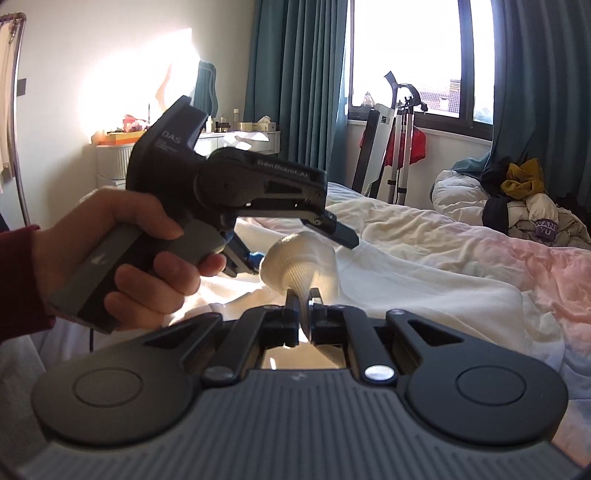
What's the camera's distance to pixel (247, 113)? Answer in a sentence.
=> Pixel (247, 113) is at a depth of 214 centimetres.
closer one? the bed at pixel (443, 259) / pixel (115, 65)
Answer in a sentence.
=> From the camera's viewpoint, the closer of the bed at pixel (443, 259) and pixel (115, 65) is the bed at pixel (443, 259).
how far between the bed at pixel (443, 259) and pixel (231, 108)
Answer in a sentence.
=> From the bed at pixel (443, 259) to pixel (231, 108) it is 206 centimetres.
How far does pixel (459, 137) lie from the point of view of this shot? Answer in a sentence.
=> Seen from the camera, pixel (459, 137) lies at a depth of 141 centimetres.
Tell me how far into the scene pixel (77, 200) sits, measured from the camera. Answer in a sentence.
=> Pixel (77, 200) sits 130 centimetres from the camera.
What distance separates pixel (381, 277) from the camera? Answer in a sentence.
=> The camera sees pixel (381, 277) at a depth of 33 centimetres.
In terms of distance from the camera, does pixel (313, 216) exceed pixel (231, 108)?
=> No.
how far away is pixel (247, 113) from pixel (459, 137)
Answer in a sentence.
=> A string stretched from pixel (459, 137) to pixel (247, 113) would measure 164 centimetres.
